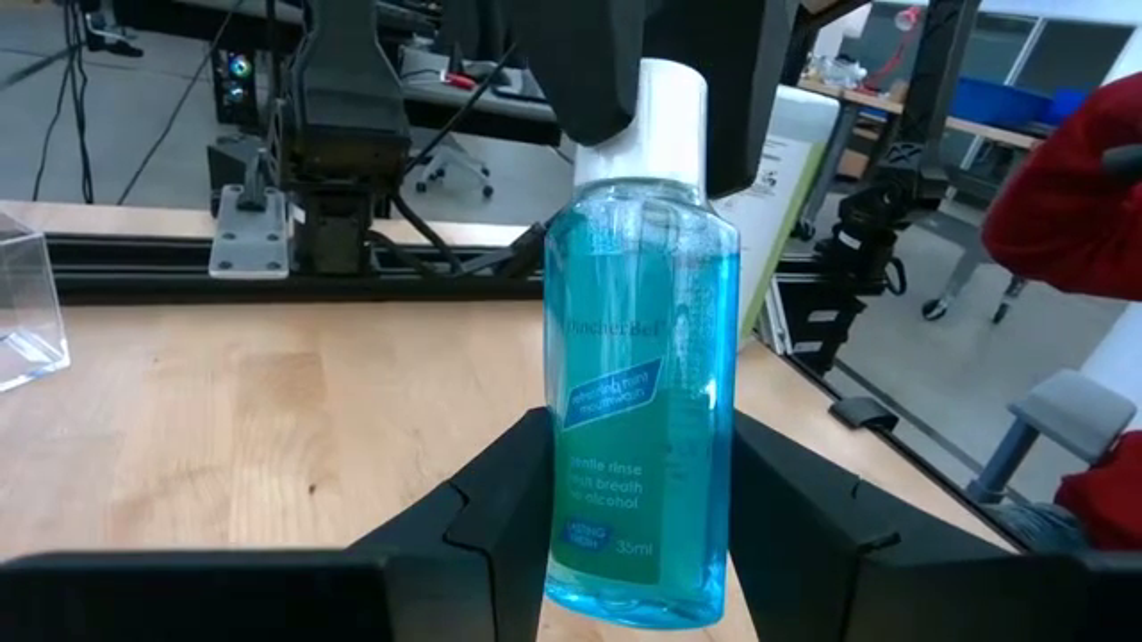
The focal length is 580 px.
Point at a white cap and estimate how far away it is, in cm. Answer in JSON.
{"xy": [664, 123], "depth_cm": 9.4}
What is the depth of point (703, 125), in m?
0.10
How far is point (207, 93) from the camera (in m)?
3.44
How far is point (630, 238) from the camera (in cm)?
9.1
